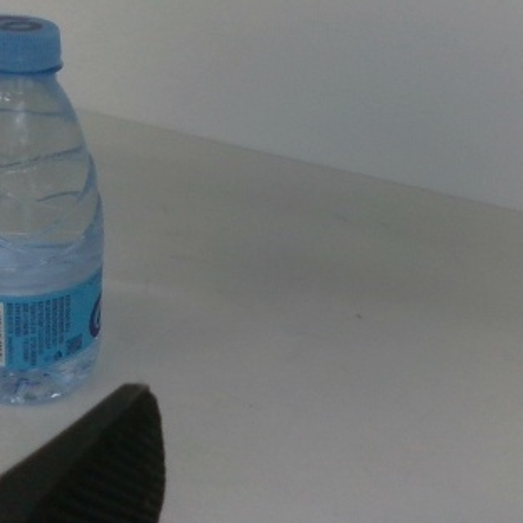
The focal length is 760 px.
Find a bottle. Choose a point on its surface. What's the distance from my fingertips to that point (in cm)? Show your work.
Where the fingertips would meet: at (391, 432), depth ~ 11.9 cm
Bottle: at (19, 191), depth ~ 30.2 cm
Forward = object depth - fingertip depth = 30.2 - 11.9 = 18.3 cm
Right of the fingertips ~ -13.8 cm
Down from the fingertips ~ -4.7 cm
Straight-line distance = sqrt(forward**2 + right**2 + down**2) = sqrt(18.3**2 + (-13.8)**2 + (-4.7)**2) = 23.4 cm
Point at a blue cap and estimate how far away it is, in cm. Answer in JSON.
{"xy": [15, 39], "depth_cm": 28.3}
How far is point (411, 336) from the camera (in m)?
0.45
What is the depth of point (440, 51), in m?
0.61
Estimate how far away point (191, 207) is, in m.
0.54
